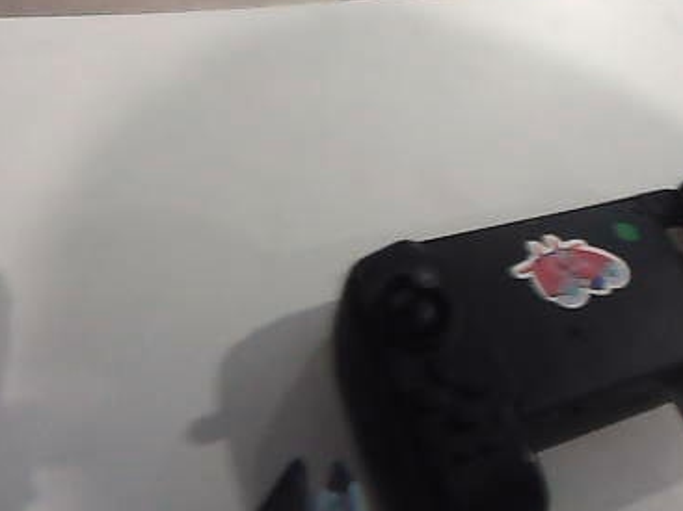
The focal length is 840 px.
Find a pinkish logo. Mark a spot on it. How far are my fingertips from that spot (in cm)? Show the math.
Where the fingertips would meet: at (312, 494), depth ~ 9.5 cm
Pinkish logo: at (568, 270), depth ~ 34.1 cm
Ahead = object depth - fingertip depth = 34.1 - 9.5 = 24.6 cm
Right of the fingertips ~ 7.9 cm
Down from the fingertips ~ 0.8 cm
Straight-line distance = sqrt(ahead**2 + right**2 + down**2) = sqrt(24.6**2 + 7.9**2 + 0.8**2) = 25.8 cm
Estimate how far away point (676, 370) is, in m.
0.326
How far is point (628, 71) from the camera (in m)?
0.496
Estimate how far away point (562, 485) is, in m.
0.311
